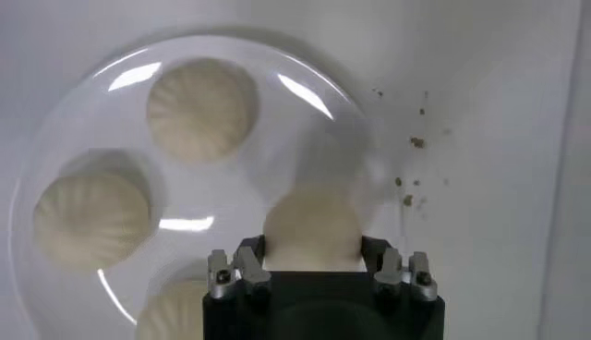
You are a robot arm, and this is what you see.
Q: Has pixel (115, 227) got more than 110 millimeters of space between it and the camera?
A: Yes
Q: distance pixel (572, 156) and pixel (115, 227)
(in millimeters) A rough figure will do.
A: About 438 millimeters
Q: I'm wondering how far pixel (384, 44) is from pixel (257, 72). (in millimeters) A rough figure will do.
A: About 131 millimeters
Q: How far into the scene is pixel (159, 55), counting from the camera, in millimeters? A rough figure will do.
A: About 261 millimeters
